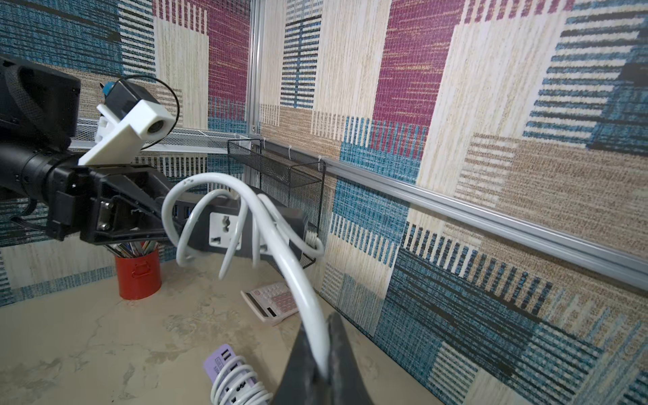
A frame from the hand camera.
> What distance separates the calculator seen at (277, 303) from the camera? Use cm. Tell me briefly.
Along the camera's viewing axis, the calculator seen at (277, 303) is 62.3 cm out.
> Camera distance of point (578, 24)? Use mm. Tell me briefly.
Seen from the camera, point (578, 24) lies at a depth of 303 mm.
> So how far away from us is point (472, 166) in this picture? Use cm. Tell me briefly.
The distance between the lens and point (472, 166) is 41.1 cm.
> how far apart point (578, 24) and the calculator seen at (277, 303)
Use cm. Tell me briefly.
The distance of point (578, 24) from the calculator seen at (277, 303) is about 73.9 cm.
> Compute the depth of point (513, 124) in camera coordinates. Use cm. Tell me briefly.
The z-distance from the camera to point (513, 124) is 36.3 cm.
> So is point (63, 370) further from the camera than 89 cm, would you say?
nope
